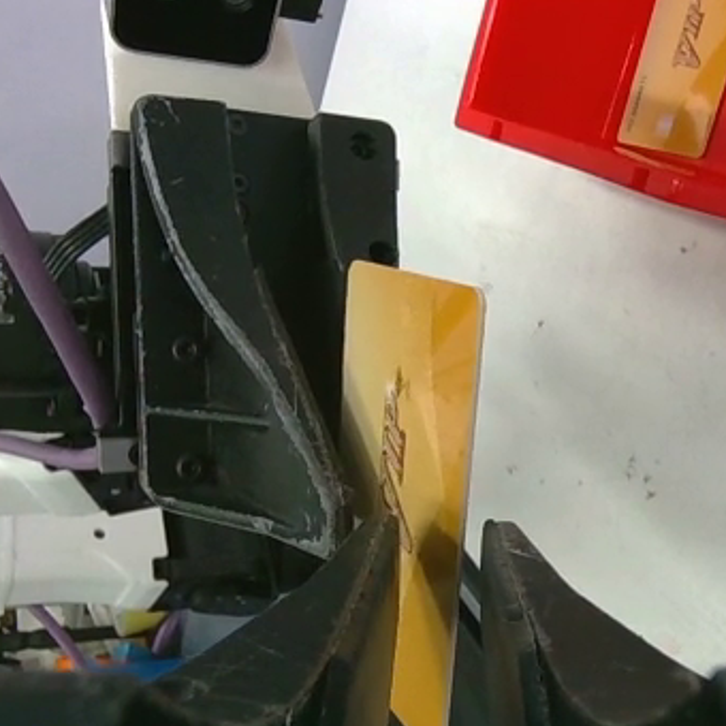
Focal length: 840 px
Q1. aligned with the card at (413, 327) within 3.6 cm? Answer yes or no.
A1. yes

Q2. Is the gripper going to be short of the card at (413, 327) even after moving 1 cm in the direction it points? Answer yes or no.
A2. yes

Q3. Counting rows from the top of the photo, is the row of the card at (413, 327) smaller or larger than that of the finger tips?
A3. smaller

